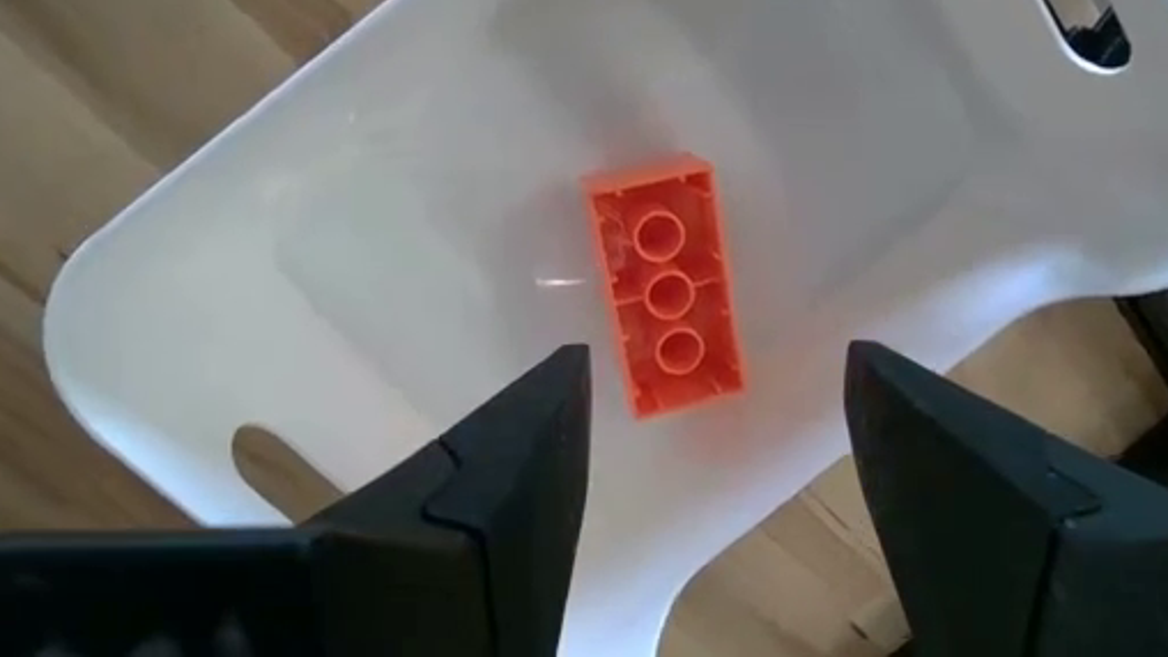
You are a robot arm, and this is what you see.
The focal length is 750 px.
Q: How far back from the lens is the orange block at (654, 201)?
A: Roughly 190 millimetres.
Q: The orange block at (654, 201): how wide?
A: 32 millimetres or so.
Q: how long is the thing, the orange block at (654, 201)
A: 66 millimetres end to end.
